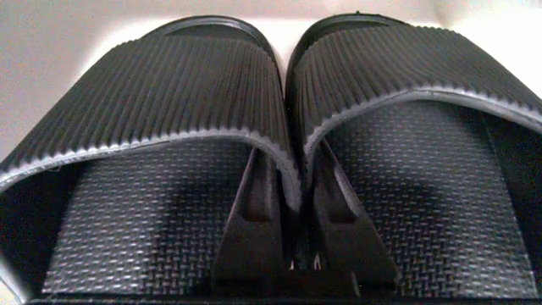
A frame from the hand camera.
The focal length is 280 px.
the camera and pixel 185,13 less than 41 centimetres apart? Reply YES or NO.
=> YES
